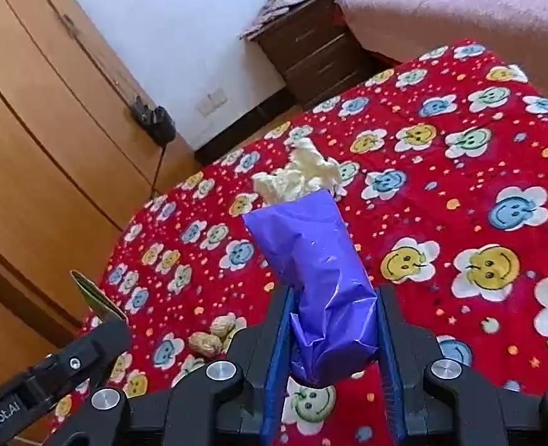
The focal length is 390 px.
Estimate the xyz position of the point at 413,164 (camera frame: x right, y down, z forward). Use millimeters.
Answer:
(107, -45, 284)

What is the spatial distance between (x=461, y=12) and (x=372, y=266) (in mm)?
845

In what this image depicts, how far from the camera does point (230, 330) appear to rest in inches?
11.23

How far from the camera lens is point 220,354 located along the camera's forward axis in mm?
275

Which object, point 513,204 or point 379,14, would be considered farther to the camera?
point 379,14

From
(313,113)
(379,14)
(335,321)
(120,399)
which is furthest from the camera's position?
(379,14)

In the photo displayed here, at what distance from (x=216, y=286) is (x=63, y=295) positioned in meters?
0.558

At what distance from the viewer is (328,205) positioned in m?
0.143

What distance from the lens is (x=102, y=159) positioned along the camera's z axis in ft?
3.883

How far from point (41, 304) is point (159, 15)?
1691 millimetres

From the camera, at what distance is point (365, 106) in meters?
0.401

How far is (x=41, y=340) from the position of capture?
666mm

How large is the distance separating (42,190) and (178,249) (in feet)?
2.008

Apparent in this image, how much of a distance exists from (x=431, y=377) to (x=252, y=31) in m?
1.911

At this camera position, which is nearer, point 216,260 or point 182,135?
point 216,260

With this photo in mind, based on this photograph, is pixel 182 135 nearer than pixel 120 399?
No

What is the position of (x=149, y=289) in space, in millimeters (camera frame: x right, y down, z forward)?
(-140, 75, 414)

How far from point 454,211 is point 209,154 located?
211.2 cm

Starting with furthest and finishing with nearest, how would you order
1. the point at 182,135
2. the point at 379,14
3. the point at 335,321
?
the point at 182,135 → the point at 379,14 → the point at 335,321

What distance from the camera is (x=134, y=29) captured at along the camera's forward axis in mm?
1811

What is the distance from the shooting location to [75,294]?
75.1 cm

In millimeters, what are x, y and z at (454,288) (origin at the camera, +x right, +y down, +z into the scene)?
(95, 37, 190)

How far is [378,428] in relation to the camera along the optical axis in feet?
0.540
